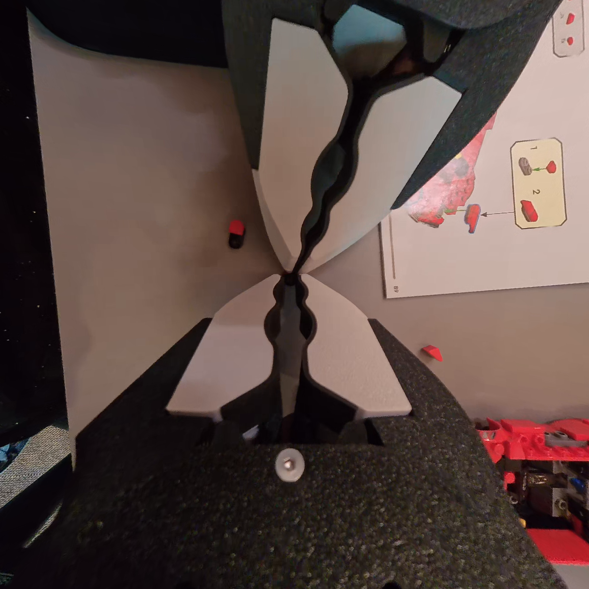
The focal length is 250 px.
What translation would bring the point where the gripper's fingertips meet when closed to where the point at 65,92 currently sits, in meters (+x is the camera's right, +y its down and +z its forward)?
(-0.134, -0.112, 0.003)

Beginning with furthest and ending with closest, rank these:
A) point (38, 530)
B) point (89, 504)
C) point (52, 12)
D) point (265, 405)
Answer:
point (38, 530), point (52, 12), point (265, 405), point (89, 504)

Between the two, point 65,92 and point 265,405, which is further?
point 65,92

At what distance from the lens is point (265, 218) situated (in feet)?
0.368

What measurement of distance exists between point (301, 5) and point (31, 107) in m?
0.188

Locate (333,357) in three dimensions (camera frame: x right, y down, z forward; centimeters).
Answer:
(1.2, 2.0, 7.9)

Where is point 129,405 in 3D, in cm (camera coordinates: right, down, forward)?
(-4.3, 2.9, 6.4)

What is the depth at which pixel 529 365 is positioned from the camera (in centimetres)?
14.5

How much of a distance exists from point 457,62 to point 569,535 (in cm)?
22.7

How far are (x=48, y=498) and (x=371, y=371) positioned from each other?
433mm

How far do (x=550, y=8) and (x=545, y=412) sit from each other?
0.184 m

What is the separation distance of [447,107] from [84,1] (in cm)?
19.1

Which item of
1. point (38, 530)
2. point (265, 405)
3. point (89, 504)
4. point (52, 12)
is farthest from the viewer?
point (38, 530)

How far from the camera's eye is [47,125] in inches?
5.81

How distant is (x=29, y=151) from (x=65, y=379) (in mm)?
142

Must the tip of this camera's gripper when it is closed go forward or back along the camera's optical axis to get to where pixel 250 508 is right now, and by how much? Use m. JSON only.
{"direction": "back", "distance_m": 0.100}

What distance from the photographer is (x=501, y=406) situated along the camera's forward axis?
5.74 inches

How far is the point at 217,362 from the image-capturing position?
7.7 centimetres

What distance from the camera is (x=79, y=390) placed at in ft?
0.491

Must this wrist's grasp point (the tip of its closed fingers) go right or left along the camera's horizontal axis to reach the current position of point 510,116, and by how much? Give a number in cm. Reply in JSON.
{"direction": "right", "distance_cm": 12.6}

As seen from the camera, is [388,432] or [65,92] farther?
[65,92]

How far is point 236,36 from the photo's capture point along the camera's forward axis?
7.1cm

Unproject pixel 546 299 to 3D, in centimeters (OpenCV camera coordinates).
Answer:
(14.7, 0.3, 14.4)

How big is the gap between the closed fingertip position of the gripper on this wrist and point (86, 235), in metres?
0.126

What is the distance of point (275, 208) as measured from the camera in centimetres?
10.4

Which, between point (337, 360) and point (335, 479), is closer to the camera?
point (335, 479)

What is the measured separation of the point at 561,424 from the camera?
0.450 feet
